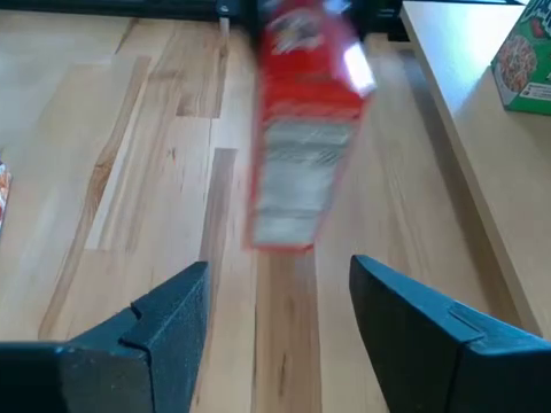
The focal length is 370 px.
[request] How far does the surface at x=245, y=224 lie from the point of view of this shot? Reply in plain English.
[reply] Depth: 297 millimetres.
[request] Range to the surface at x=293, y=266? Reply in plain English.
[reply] Roughly 280 millimetres.
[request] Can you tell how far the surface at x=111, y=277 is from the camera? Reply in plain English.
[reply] Somewhere near 259 millimetres.
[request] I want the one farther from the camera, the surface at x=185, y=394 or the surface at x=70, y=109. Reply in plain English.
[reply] The surface at x=70, y=109 is deeper.
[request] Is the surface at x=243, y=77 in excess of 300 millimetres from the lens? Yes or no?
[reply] yes
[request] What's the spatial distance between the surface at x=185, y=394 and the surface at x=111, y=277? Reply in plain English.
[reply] Approximately 205 millimetres.
